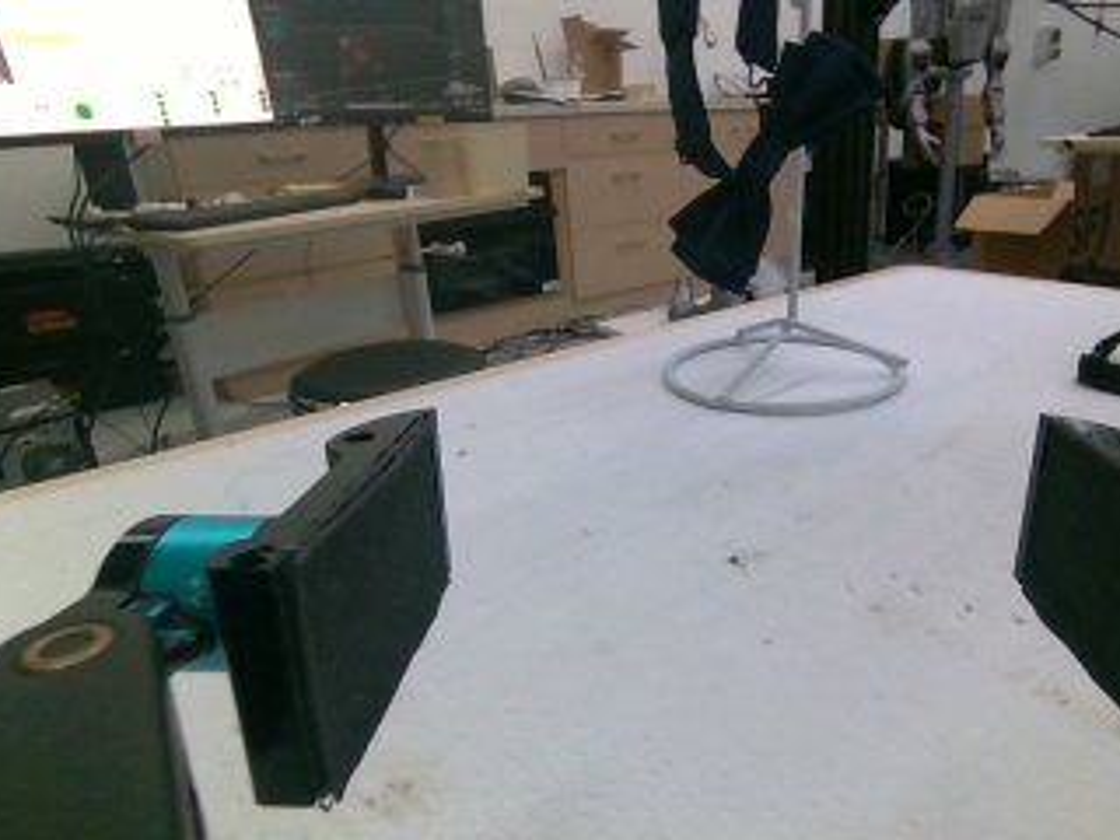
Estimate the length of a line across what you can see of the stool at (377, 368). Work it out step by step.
Physical span ≈ 29.4 cm
Endpoints: (289, 389), (470, 348)
Span in the image = sqrt((470 - 289)^2 + (389 - 348)^2) = 186 px
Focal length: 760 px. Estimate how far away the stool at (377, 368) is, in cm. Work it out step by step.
Distance = focal length * physical span / span in the image = 760 * 29.4 / 186 = 120.1 cm
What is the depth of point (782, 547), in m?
0.260
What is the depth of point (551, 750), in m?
0.179
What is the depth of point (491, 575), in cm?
25.0
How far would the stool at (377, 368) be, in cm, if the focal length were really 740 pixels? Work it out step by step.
Distance = focal length * physical span / span in the image = 740 * 29.4 / 186 = 117.0 cm
